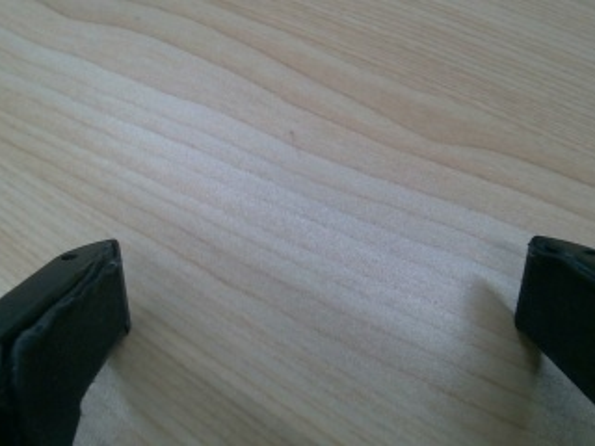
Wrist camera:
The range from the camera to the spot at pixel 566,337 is 7.6 cm.
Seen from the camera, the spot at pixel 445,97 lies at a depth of 13.0 cm.
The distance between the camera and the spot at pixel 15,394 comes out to 5.2 cm.
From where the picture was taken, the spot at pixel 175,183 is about 11.3 cm away.
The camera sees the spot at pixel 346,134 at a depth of 12.2 cm.
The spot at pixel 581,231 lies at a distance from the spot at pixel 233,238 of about 9.4 cm.
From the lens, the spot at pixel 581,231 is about 11.1 cm away.
